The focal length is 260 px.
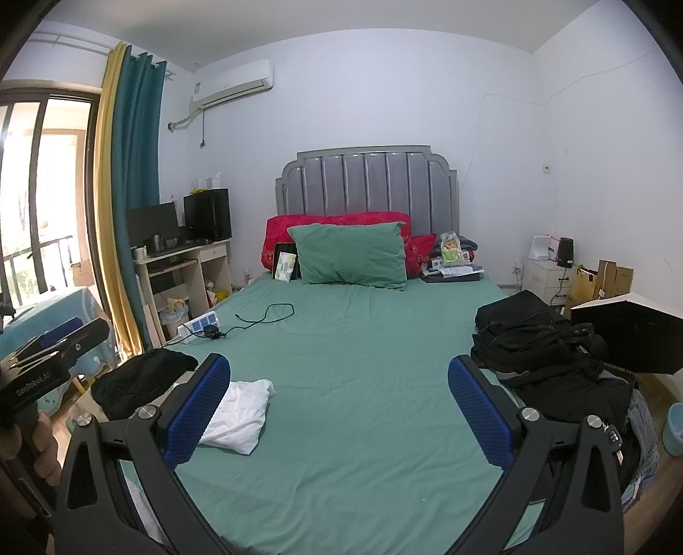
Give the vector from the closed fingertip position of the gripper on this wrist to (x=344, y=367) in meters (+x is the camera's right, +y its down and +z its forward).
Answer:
(0.012, 0.197, 0.593)

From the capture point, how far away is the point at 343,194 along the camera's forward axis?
77.60 inches

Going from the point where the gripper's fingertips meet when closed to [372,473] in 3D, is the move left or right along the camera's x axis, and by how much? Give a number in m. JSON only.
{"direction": "right", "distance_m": 0.057}

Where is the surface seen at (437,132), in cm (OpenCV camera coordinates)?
(78.0, -122.0, 175.2)

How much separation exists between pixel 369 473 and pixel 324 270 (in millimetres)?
1184

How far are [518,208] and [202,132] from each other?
2984mm

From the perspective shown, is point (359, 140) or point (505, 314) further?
point (359, 140)

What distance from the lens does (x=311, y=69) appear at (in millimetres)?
1722

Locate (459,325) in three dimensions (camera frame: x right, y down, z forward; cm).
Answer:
(44.5, 15.0, 90.4)

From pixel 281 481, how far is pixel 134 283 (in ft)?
5.388

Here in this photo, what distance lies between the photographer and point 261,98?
72.79 inches

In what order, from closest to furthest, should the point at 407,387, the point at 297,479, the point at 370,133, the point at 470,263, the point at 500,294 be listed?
the point at 297,479
the point at 407,387
the point at 500,294
the point at 470,263
the point at 370,133

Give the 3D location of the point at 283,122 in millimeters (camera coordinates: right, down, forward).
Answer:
(-474, -1369, 1894)

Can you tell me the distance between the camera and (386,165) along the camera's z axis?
1.847 meters

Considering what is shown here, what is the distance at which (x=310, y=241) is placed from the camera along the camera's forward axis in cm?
150.6

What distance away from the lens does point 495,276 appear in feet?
6.635

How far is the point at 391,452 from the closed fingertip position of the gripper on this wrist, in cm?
41.5

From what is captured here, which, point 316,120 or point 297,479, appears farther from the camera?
point 316,120

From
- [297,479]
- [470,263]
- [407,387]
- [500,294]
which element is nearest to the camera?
[297,479]

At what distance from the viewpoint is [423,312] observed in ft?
3.421

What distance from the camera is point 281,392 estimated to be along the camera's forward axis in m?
0.621

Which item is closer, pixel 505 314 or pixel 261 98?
pixel 505 314

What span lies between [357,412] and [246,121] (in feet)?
7.853

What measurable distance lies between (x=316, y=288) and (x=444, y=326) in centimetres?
74.9

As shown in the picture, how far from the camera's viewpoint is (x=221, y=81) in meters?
1.720

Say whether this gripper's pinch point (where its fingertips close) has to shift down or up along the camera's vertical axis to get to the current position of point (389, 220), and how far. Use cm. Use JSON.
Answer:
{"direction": "up", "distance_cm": 43.7}

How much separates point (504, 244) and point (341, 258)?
1.497m
